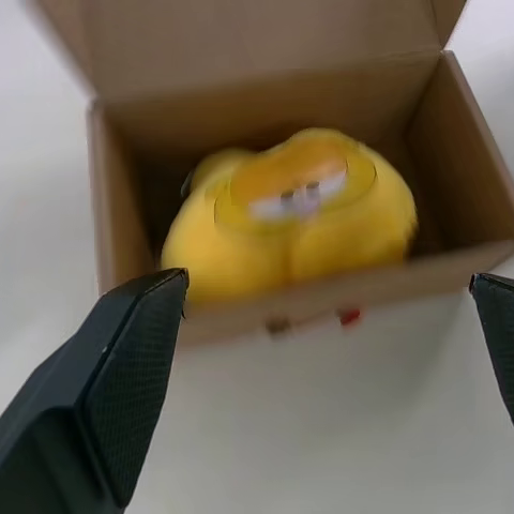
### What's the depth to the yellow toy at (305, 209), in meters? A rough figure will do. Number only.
0.17

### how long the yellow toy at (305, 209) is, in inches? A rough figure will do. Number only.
4

